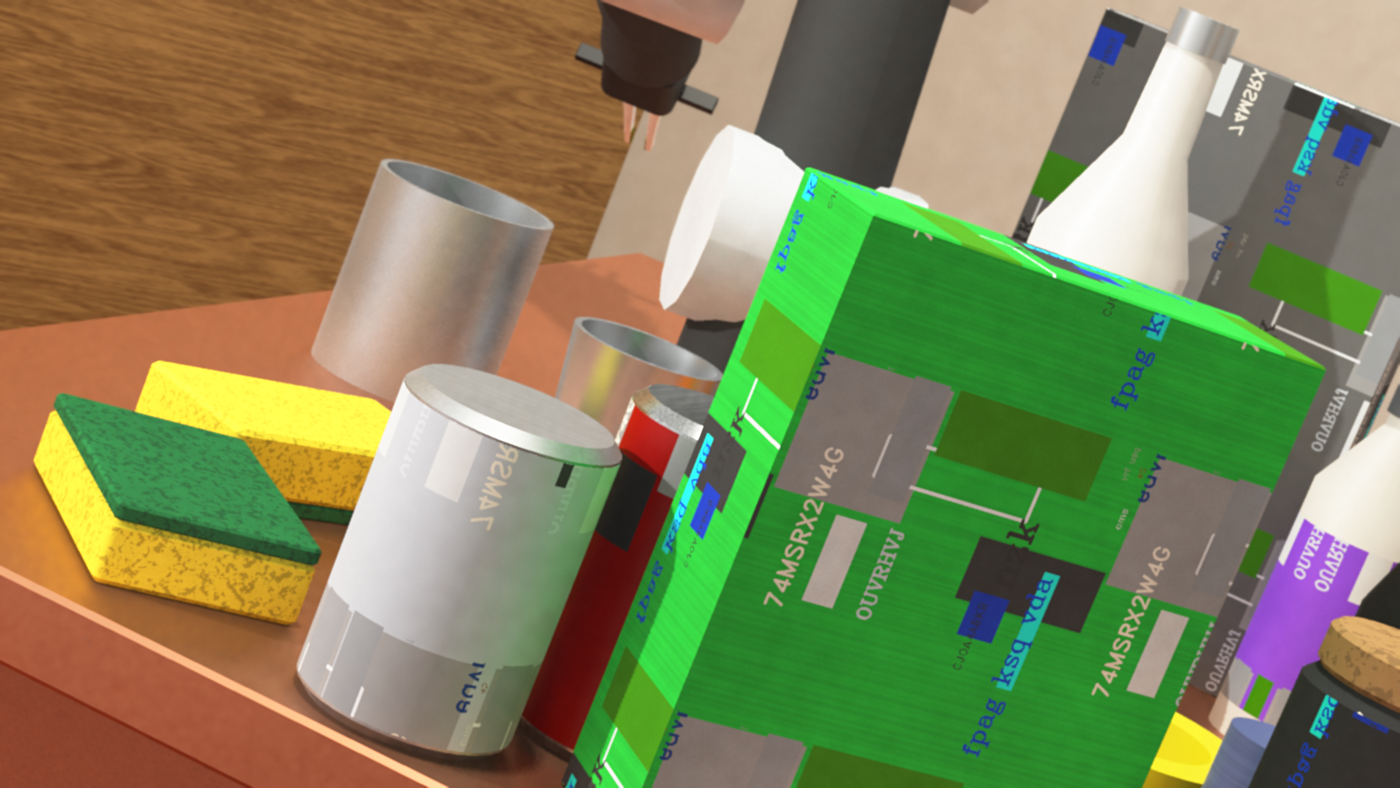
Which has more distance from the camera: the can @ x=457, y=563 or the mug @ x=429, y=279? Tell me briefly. It's the mug.
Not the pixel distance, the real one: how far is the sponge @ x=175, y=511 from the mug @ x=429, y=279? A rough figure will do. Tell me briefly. The distance is about 39 cm.
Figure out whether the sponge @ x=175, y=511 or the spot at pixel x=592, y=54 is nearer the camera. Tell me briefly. The sponge @ x=175, y=511.
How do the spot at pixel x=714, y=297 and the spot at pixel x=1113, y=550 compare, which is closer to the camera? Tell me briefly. The spot at pixel x=1113, y=550, by the look of it.
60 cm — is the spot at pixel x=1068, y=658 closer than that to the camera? No
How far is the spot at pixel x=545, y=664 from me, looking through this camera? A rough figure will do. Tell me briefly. It's about 97 cm away.
